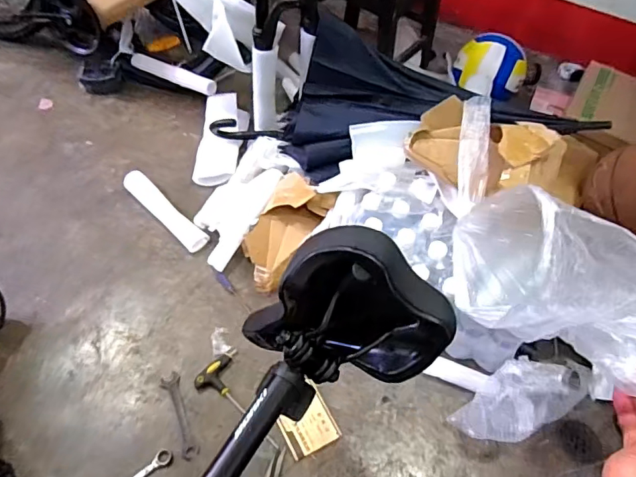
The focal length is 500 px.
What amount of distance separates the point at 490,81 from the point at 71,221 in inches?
43.43

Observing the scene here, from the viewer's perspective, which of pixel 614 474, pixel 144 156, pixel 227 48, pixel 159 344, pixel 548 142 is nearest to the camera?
pixel 614 474

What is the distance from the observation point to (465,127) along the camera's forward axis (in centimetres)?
90.3

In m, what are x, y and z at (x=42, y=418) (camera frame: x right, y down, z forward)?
(-0.479, 0.313, 0.892)

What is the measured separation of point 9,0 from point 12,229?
78.9 centimetres

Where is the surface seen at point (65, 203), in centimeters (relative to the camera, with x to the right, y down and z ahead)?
(-59.7, -8.4, 120.2)

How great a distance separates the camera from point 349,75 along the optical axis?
117.4 cm

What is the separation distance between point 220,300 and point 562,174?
92.9cm

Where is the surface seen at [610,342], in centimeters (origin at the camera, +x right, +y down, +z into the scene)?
(25.8, 9.2, 43.9)

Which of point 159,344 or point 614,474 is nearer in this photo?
point 614,474

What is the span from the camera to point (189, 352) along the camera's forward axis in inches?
38.99

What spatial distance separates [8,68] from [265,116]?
80.8 centimetres

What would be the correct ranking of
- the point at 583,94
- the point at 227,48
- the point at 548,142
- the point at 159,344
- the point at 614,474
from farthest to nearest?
the point at 583,94
the point at 227,48
the point at 159,344
the point at 548,142
the point at 614,474

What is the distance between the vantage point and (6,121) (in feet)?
4.339

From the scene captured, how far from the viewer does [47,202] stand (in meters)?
1.204

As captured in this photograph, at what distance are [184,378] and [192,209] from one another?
1.302 feet

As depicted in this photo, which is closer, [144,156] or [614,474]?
[614,474]

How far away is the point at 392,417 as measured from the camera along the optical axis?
938mm

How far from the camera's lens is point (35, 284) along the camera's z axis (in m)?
1.048

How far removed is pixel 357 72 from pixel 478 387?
2.415 feet

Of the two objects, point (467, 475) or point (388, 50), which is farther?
point (388, 50)

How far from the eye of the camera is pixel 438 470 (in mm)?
893

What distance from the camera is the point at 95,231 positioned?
114.6 cm
